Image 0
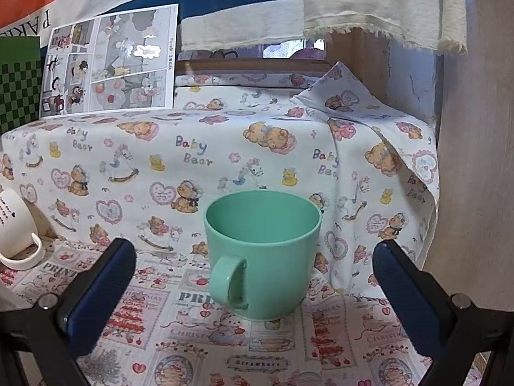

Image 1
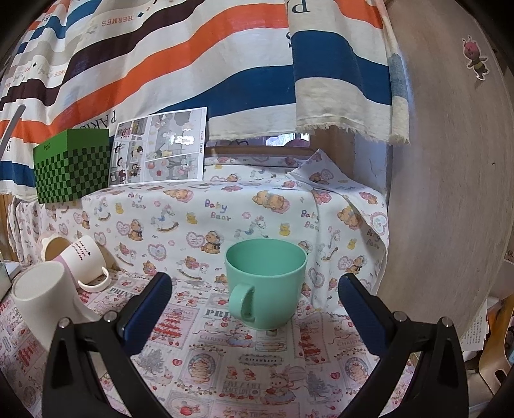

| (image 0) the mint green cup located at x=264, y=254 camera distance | 6.9 in |
